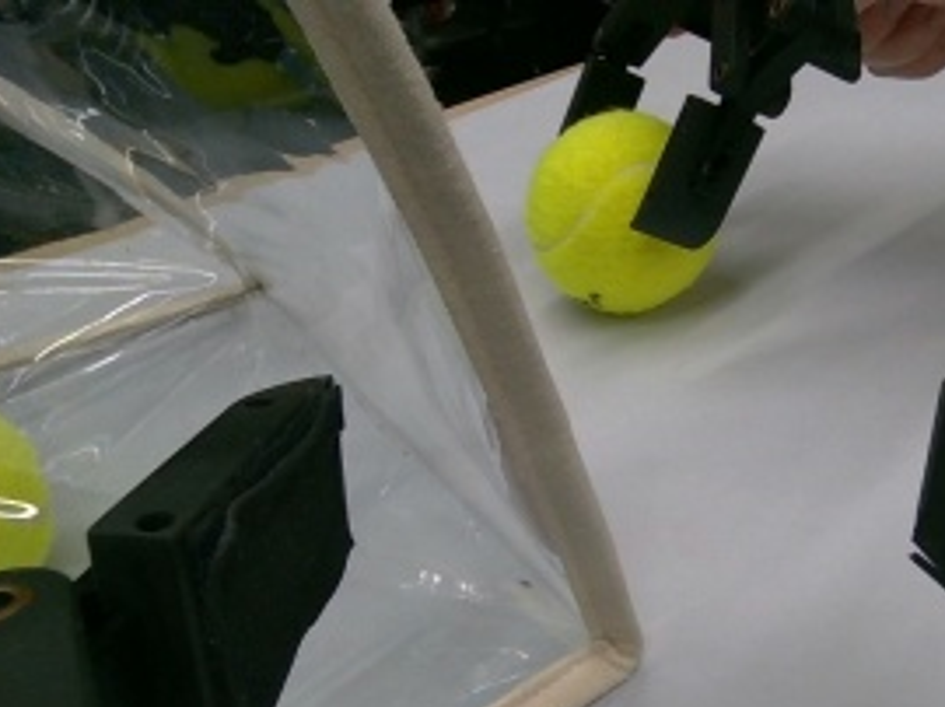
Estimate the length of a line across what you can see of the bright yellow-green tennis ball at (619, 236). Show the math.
Actual span: about 6.5 cm
Edge pixels: (575, 122), (647, 308)
Apparent span = sqrt((647 - 575)^2 + (308 - 122)^2) = 199 px
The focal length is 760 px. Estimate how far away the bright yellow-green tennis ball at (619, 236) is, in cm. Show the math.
Depth = focal length * actual span / apparent span = 760 * 6.5 / 199 = 24.8 cm
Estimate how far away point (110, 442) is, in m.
0.245
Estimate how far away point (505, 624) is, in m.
0.174
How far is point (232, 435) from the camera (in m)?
0.085
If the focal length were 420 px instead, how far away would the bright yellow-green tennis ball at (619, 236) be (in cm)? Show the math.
Depth = focal length * actual span / apparent span = 420 * 6.5 / 199 = 13.7 cm
